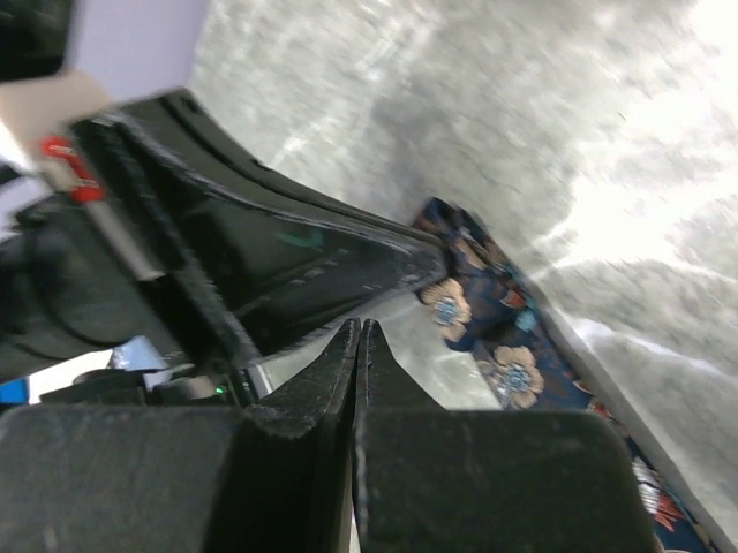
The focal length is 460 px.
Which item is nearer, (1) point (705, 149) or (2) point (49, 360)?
(1) point (705, 149)

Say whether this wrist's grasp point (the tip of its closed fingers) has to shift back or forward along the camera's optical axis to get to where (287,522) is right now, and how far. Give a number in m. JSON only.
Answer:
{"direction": "back", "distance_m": 0.097}

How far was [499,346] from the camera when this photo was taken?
188 mm

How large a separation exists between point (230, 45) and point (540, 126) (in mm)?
293

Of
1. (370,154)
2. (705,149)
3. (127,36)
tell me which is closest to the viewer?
(705,149)

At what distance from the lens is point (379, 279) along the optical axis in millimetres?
173

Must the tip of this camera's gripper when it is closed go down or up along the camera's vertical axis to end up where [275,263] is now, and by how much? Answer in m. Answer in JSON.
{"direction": "up", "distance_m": 0.022}

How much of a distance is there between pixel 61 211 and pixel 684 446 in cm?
20.9

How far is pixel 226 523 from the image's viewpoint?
34mm

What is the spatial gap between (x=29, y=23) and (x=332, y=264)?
11.9 centimetres

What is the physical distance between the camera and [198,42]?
16.25 inches

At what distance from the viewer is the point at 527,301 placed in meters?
0.180

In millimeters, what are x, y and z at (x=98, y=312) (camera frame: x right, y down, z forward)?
(-101, 14, 162)

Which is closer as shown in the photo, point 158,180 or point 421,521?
point 421,521

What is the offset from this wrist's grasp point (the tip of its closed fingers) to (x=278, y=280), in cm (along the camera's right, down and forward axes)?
(-3.2, -1.6, 2.1)

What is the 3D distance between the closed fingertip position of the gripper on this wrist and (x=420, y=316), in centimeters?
9.0

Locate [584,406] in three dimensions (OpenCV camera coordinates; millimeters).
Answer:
(73, 47, 159)

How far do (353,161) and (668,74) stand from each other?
0.526ft

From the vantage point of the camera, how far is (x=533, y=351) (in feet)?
0.575

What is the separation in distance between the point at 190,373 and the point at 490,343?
11.8 centimetres

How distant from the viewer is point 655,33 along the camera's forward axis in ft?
0.459

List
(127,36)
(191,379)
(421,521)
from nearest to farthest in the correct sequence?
(421,521)
(191,379)
(127,36)

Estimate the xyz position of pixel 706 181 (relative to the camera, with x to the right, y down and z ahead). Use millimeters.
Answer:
(99, -28, 135)

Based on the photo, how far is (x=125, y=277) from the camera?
14.2 cm

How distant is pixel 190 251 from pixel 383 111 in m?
0.133

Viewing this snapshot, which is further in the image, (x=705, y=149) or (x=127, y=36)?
(x=127, y=36)

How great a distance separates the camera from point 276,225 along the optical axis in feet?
0.529
